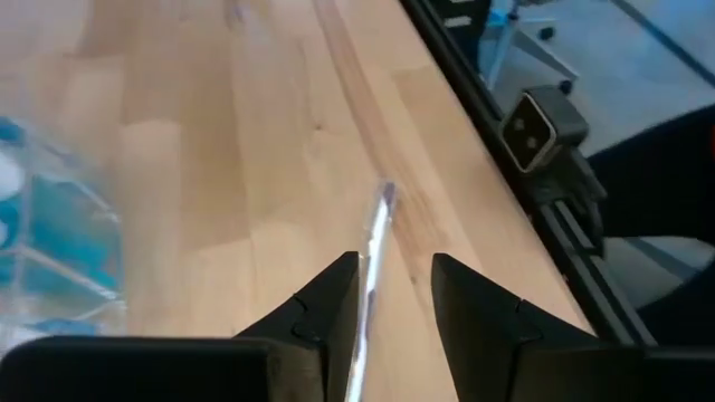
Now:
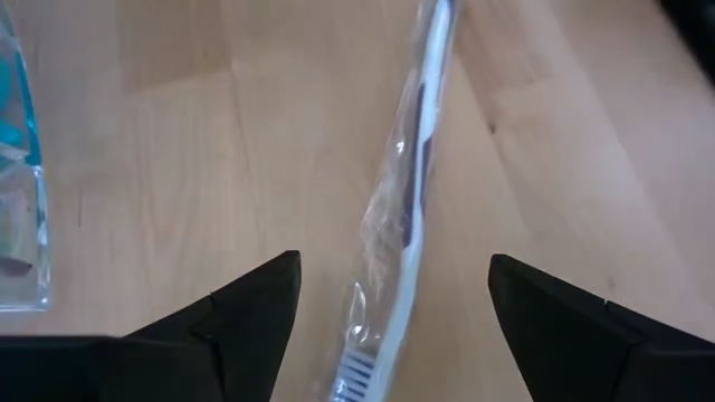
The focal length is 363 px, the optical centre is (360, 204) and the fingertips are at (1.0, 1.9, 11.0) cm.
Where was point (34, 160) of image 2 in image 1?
[120, 297]
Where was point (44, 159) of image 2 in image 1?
[127, 298]
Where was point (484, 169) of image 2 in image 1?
[408, 310]
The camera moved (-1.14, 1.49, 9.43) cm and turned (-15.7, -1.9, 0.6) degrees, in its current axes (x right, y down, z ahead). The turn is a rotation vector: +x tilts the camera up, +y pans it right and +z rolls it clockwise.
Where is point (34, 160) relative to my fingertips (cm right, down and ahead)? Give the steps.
Same point in image 1: (120, 297)
Lens distortion: small
With the camera's turn undone = (120, 297) rotated by (15.7, 1.9, -0.6) degrees = (145, 197)
Disparity in x = 145 - 34 = 111 px
Pixels from centre = 145 - 360 = -215 px
Depth = (focal length · move right - pixels from centre · move ahead) / disparity = (363 · (-1.14) - (-215) · 9.43) / 111 = (-413.82 - (-2027.45)) / 111 = 1613.63 / 111 = 14.5 cm
Right of the camera ≈ -13.2 cm
Down from the camera ≈ -1.8 cm
From the fingertips = (right, down, depth) - fingertips = (-13.2, -1.8, 14.5) - (1.0, 1.9, 11.0) = (-14.2, -3.7, 3.5) cm
Would closing now pinch that exact spot? no
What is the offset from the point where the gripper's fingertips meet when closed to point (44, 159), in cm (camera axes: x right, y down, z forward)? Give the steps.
Same point in image 1: (127, 298)
Lens distortion: small
With the camera's turn undone = (127, 298) rotated by (15.7, 1.9, -0.6) degrees = (151, 198)
Disparity in x = 151 - 44 = 107 px
Pixels from centre = 151 - 360 = -209 px
Depth = (focal length · move right - pixels from centre · move ahead) / disparity = (363 · (-1.14) - (-209) · 9.43) / 107 = (-413.82 - (-1970.87)) / 107 = 1557.05 / 107 = 14.6 cm
Right of the camera ≈ -12.9 cm
Down from the camera ≈ -1.9 cm
From the fingertips = (right, down, depth) - fingertips = (-12.9, -1.9, 14.6) - (1.0, 1.9, 11.0) = (-13.9, -3.8, 3.6) cm
Would closing now pinch that exact spot? no
